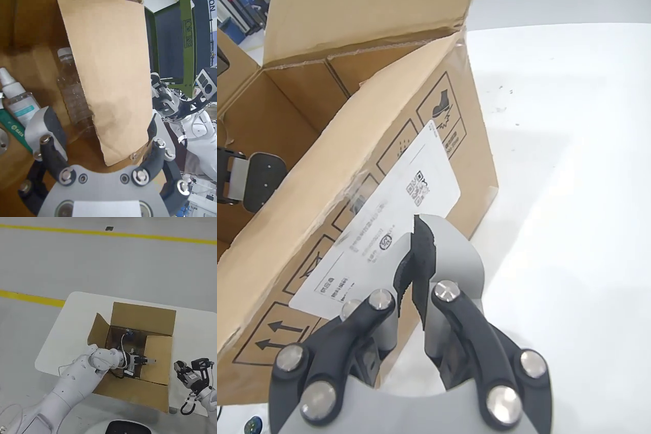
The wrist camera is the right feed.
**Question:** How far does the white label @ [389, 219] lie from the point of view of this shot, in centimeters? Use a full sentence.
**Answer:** The estimated depth of the white label @ [389, 219] from the camera is 14.9 cm.

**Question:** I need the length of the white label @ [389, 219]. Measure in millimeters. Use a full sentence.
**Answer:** From one end to the other, the white label @ [389, 219] is roughly 129 mm.

